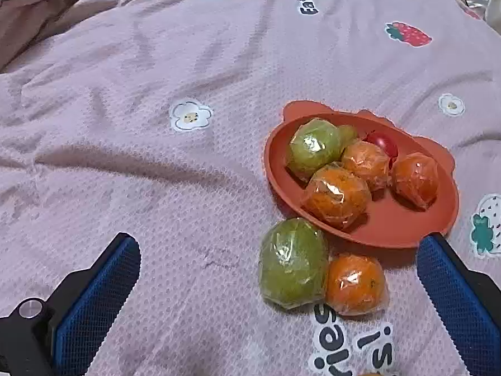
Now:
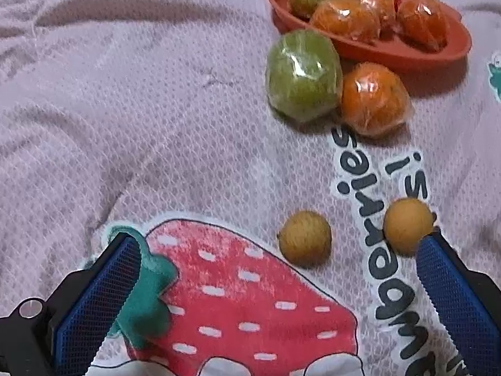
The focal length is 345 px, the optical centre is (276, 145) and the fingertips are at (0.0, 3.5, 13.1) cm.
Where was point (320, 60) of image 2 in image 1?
[309, 261]
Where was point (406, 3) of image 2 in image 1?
[401, 163]
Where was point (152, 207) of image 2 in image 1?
out of view
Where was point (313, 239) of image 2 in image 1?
out of view
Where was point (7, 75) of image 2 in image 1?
[12, 216]
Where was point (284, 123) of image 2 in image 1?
[273, 307]
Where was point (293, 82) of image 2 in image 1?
[283, 284]
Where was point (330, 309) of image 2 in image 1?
out of view
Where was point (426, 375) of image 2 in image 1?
out of view
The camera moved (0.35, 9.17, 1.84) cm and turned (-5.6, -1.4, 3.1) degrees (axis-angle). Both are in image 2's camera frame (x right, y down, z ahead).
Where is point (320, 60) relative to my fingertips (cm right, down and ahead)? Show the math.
In image 1: (309, 261)
Lens distortion: small
With the camera's turn undone = (309, 261) rotated by (5.6, 1.4, -3.1) degrees = (322, 223)
Shift in y = 223 - 60 = 163 px
Pixels from centre = 223 - 145 = 78 px
Depth = (focal length * move down - pixels from centre * move ahead) / shift = (345 * 9.17 - 78 * 1.84) / 163 = (3163.65 - 143.52) / 163 = 3020.13 / 163 = 18.5 cm
Right of the camera = (x - centre x) * depth / focal length = (320 - 276) * 18.5 / 345 = 2.4 cm
Down from the camera = (y - centre y) * depth / focal length = (60 - 145) * 18.5 / 345 = -4.6 cm
From the fingertips = (right, down, depth) - fingertips = (2.4, -4.6, 18.5) - (0.0, 3.5, 13.1) = (2.4, -8.1, 5.4) cm
If I closed now, would that point be between the fingertips? no
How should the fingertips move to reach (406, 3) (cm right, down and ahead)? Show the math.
In image 1: (401, 163)
Lens distortion: too large to triangulate
Depth by eye: about 23.5 cm
Right of the camera: about 10.0 cm
Down from the camera: about -10.8 cm
From the fingertips = (right, down, depth) - fingertips = (10.0, -10.8, 23.5) - (0.0, 3.5, 13.1) = (10.0, -14.3, 10.4) cm
If I closed now, would that point be between the fingertips? no
